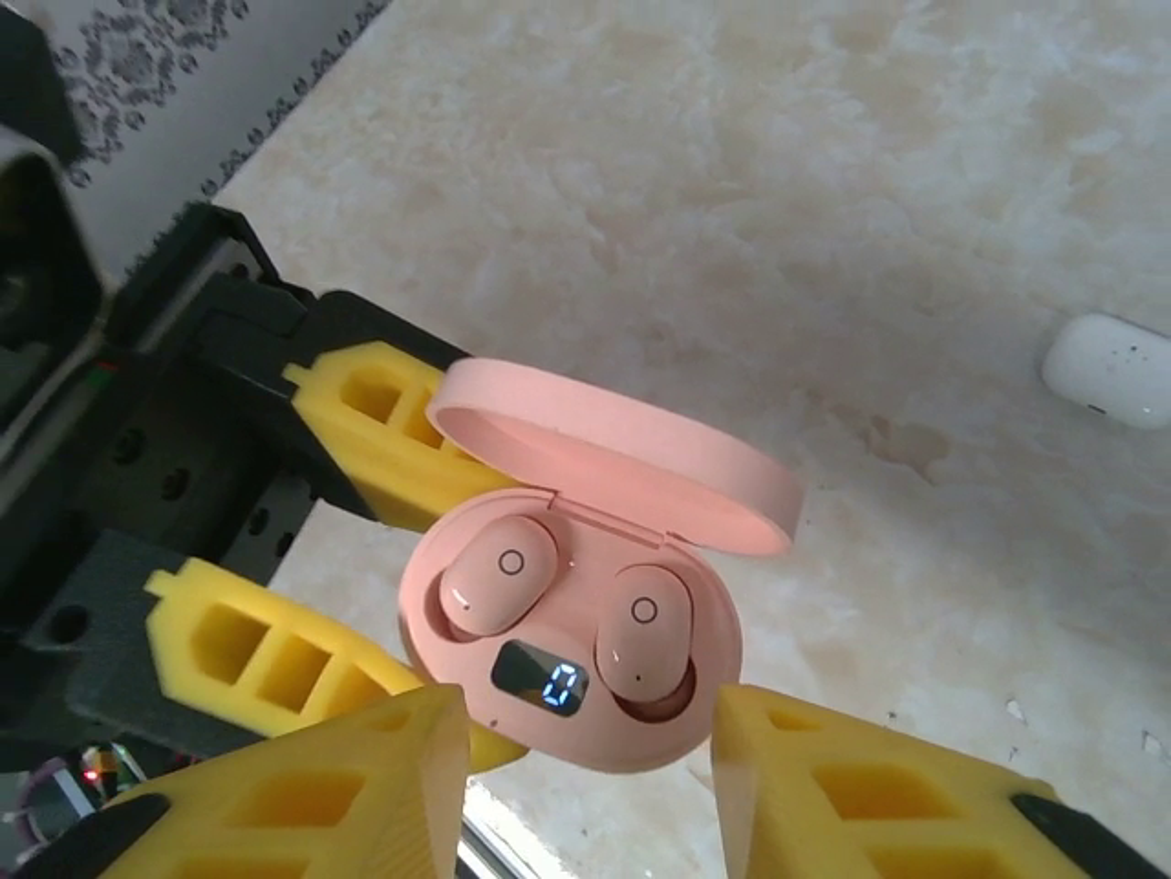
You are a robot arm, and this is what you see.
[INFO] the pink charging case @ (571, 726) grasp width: 5.6 centimeters
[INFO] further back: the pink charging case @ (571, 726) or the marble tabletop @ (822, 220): the marble tabletop
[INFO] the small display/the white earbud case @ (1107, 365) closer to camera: the small display
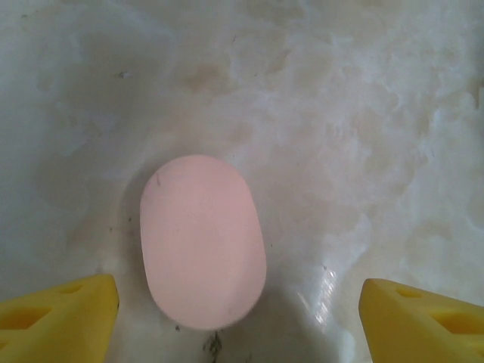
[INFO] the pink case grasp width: 3.9 centimeters
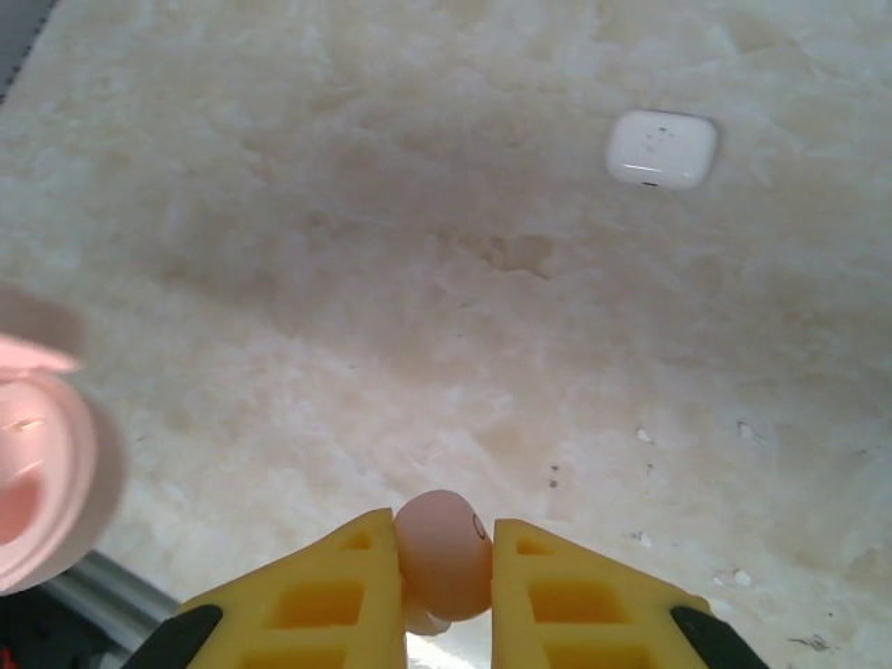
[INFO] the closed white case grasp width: 5.9 centimeters
